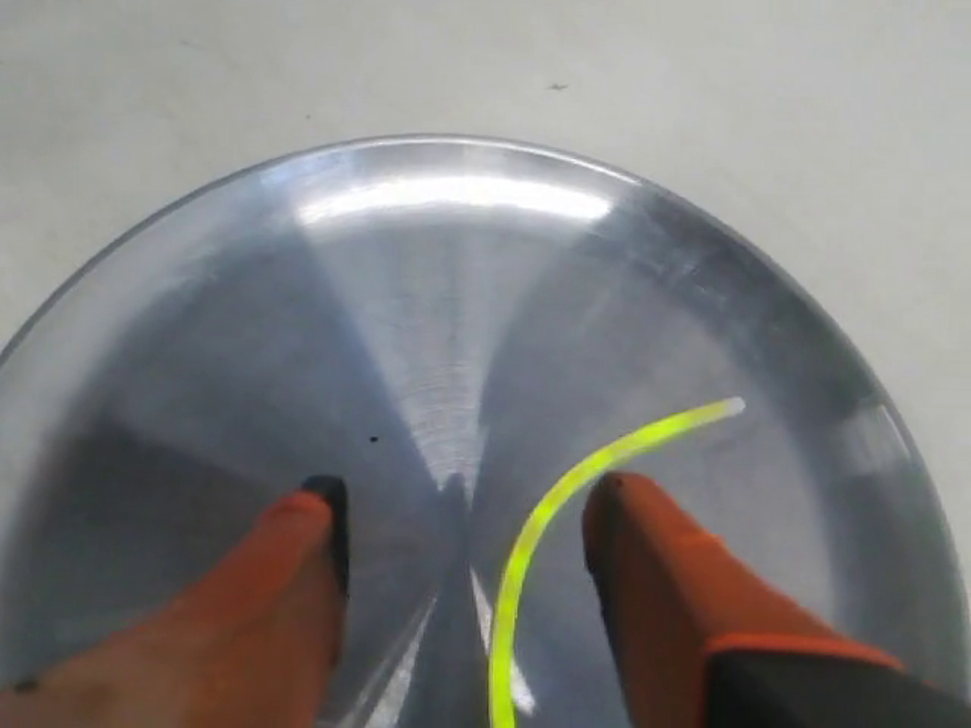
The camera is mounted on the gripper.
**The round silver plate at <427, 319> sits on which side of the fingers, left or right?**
Left.

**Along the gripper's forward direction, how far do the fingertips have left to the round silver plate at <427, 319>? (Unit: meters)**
Approximately 0.116 meters.

